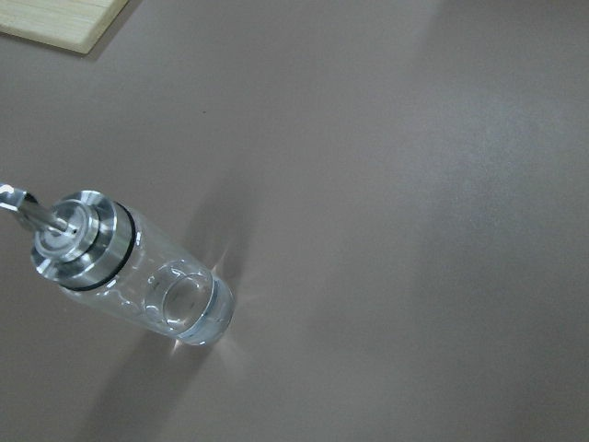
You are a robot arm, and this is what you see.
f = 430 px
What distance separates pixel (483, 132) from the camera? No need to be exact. About 38 centimetres
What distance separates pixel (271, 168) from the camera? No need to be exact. About 41 centimetres
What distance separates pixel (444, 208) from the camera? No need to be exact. About 36 centimetres
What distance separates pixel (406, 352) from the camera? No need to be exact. About 32 centimetres
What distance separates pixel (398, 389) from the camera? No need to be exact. About 31 centimetres
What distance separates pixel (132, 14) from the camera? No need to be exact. About 55 centimetres
